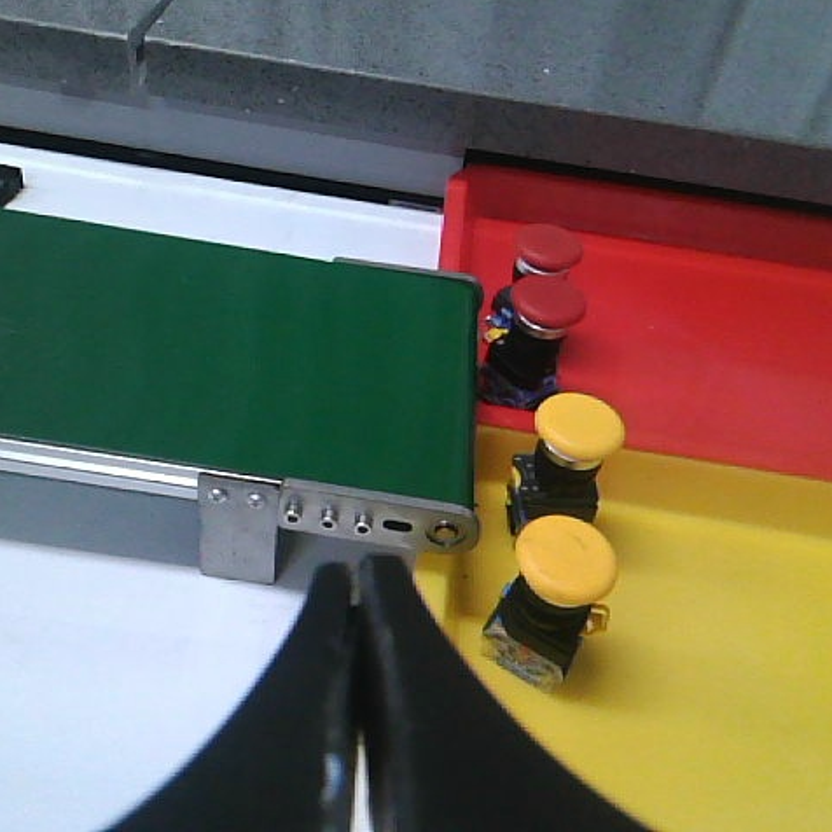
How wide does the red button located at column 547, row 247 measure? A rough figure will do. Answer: 3 centimeters
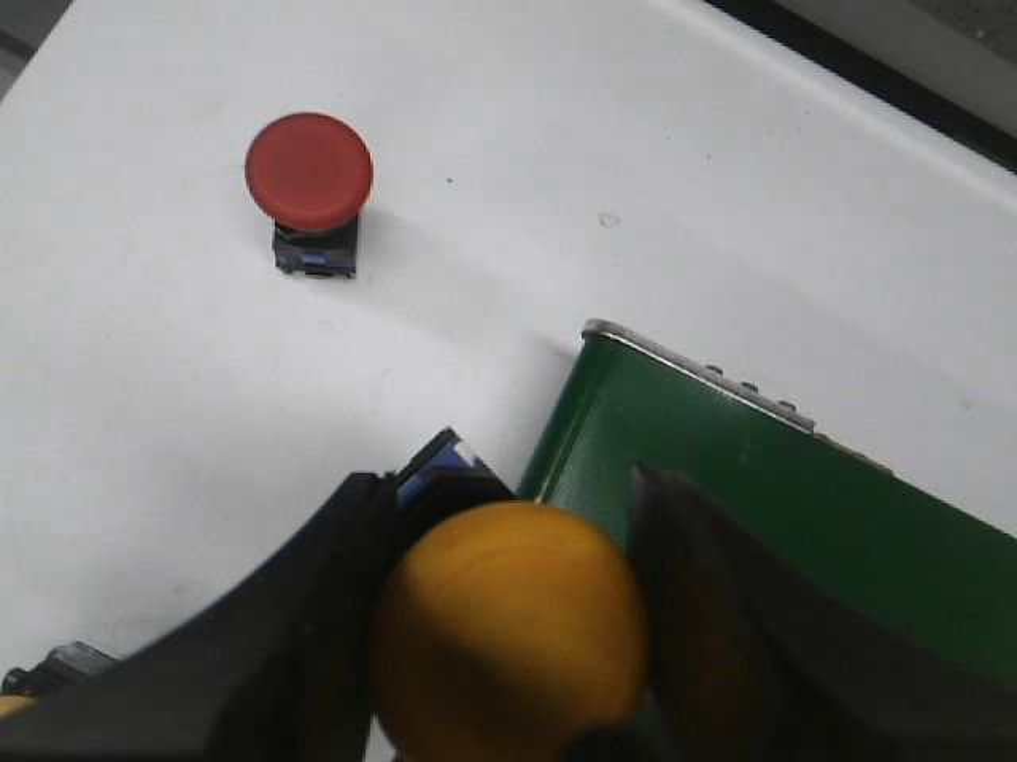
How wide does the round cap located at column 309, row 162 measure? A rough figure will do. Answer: 4 centimeters
